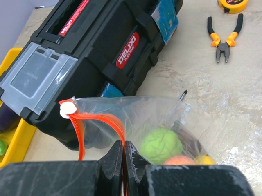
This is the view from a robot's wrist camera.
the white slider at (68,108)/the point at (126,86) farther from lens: the point at (126,86)
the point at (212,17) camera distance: 47 centimetres
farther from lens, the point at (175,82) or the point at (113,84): the point at (175,82)
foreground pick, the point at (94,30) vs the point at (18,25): the point at (94,30)
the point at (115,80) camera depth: 31 centimetres
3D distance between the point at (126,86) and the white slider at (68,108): 19 centimetres
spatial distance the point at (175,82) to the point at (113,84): 18 centimetres
